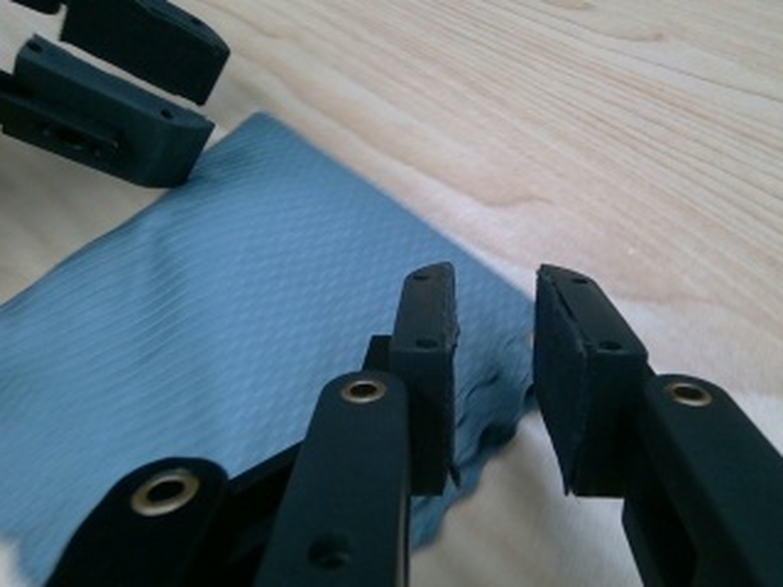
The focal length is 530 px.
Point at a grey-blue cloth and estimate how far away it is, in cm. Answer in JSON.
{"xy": [165, 353], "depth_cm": 13.5}
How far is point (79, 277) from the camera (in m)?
0.149
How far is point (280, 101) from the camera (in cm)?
19.2
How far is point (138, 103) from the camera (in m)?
0.130
